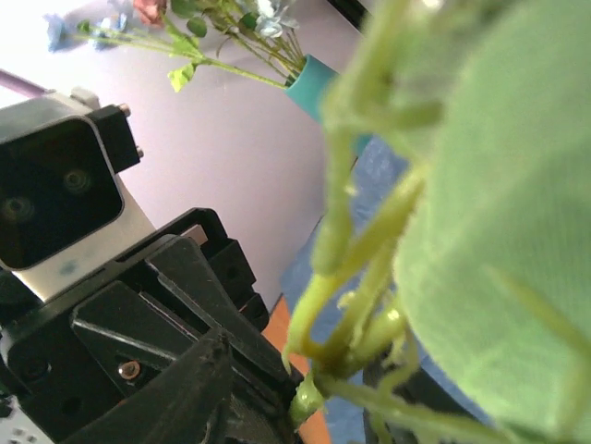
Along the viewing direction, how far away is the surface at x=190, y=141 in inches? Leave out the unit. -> 26.2
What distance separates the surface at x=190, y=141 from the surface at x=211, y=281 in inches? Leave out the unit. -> 23.1
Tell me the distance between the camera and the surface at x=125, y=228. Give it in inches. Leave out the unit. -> 5.9
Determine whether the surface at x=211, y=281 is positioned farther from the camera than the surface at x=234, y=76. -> No
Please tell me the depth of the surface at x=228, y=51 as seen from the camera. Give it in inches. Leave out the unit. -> 24.5
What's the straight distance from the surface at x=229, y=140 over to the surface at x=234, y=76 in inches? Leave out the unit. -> 4.6
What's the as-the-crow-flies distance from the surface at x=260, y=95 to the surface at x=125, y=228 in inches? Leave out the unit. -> 23.9
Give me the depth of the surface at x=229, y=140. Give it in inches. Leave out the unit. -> 27.3
